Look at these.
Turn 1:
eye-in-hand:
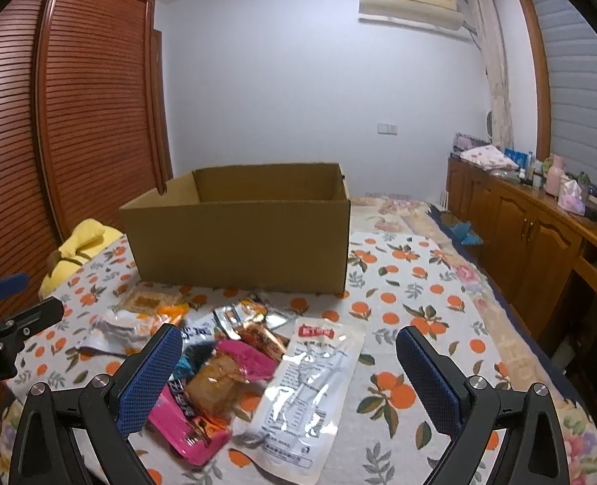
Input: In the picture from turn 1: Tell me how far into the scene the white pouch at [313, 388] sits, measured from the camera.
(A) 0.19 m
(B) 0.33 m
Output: A
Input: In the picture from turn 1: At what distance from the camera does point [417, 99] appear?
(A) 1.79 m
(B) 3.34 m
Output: A
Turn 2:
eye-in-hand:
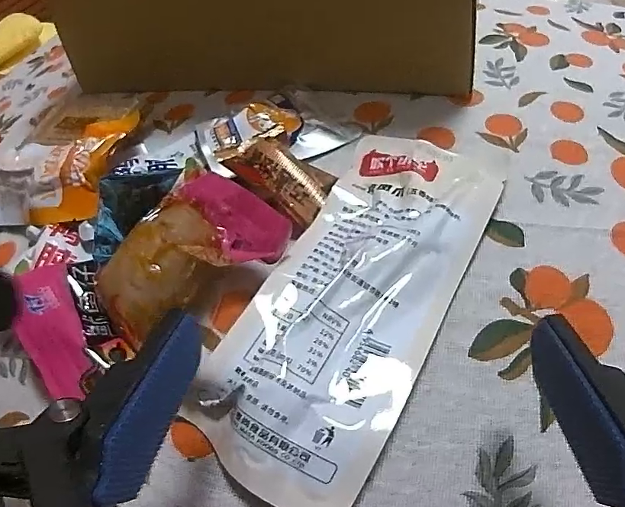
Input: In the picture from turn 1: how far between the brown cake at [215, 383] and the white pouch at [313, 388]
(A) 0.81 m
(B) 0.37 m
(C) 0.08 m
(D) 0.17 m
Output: C
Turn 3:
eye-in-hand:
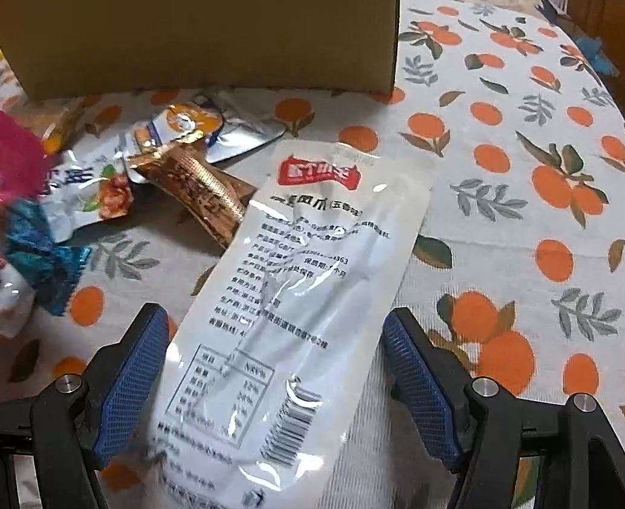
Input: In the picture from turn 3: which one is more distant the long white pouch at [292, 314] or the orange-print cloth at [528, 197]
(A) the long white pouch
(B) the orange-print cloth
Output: B
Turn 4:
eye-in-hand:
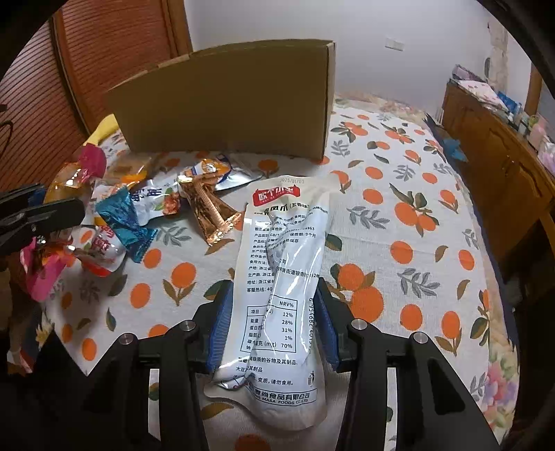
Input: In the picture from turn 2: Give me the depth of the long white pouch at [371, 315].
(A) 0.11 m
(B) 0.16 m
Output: B
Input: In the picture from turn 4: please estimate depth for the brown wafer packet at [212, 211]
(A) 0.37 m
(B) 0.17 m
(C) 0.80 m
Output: B
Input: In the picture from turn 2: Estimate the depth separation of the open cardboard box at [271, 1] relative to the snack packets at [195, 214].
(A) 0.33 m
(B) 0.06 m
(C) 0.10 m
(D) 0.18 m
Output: B
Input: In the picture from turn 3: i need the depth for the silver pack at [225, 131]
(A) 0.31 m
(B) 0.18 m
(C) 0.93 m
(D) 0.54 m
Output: B
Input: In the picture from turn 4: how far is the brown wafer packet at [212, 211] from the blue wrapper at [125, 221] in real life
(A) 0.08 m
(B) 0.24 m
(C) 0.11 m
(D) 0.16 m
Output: A
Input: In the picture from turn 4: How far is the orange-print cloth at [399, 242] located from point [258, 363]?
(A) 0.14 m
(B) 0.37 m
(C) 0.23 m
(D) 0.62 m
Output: A
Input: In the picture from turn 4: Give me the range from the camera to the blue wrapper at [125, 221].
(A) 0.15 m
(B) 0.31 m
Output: A
